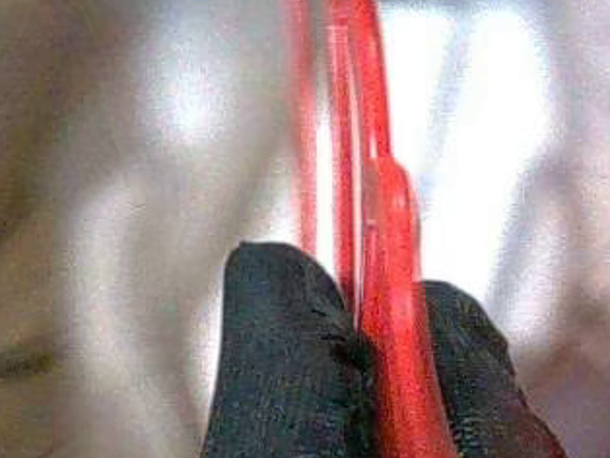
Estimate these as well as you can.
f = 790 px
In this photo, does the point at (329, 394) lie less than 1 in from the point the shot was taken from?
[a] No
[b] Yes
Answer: a
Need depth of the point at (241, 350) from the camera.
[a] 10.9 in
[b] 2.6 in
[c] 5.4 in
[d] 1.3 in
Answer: b
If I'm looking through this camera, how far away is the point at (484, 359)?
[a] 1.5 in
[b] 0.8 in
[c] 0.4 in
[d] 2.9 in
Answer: d
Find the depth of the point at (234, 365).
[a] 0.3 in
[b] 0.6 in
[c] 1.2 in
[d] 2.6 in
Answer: d
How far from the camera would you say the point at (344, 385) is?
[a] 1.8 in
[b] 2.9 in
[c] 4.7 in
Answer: b
